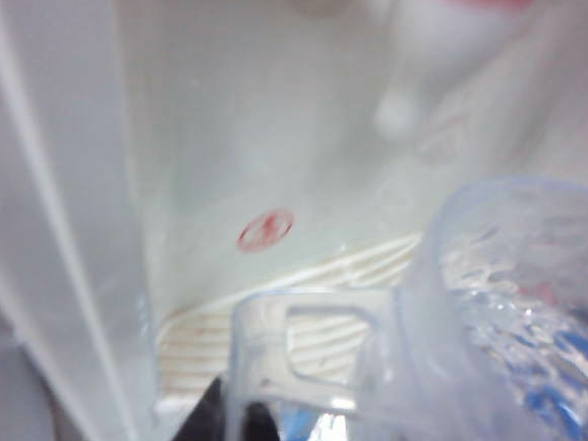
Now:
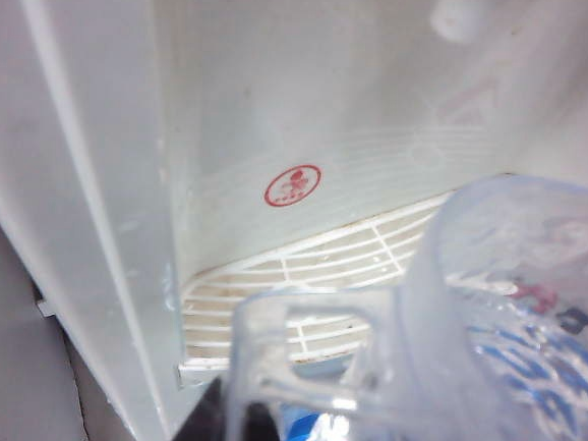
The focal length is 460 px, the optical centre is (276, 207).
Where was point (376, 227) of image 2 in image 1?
[350, 265]
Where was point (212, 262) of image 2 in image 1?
[187, 302]
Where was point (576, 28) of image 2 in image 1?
[532, 80]
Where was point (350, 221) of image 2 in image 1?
[324, 259]
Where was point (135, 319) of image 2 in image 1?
[107, 366]
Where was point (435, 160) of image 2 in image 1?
[405, 201]
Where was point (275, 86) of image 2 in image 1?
[246, 138]
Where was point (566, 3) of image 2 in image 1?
[521, 59]
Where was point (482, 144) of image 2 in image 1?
[449, 185]
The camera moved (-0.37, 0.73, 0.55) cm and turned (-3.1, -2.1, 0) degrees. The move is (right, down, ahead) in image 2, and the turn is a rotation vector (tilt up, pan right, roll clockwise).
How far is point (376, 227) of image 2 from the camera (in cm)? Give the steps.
In image 1: (350, 265)
Lens distortion: small
With the camera's turn undone = (350, 265) rotated by (3.1, 2.1, 0) degrees = (367, 240)
Shift in y = 240 - 227 = 13 px
Pixels from centre = 240 - 207 = 33 px
Depth = (focal length × move down - pixels from centre × move ahead) / shift = (460 × 0.73 - 33 × 0.55) / 13 = (335.8 - 18.15) / 13 = 317.65 / 13 = 24.4 cm
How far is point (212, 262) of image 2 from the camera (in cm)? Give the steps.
In image 1: (187, 302)
Lens distortion: small
With the camera's turn undone = (187, 302) rotated by (3.1, 2.1, 0) degrees = (205, 276)
Shift in y = 276 - 262 = 14 px
Pixels from centre = 276 - 207 = 69 px
Depth = (focal length × move down - pixels from centre × move ahead) / shift = (460 × 0.73 - 69 × 0.55) / 14 = (335.8 - 37.95) / 14 = 297.85 / 14 = 21.3 cm
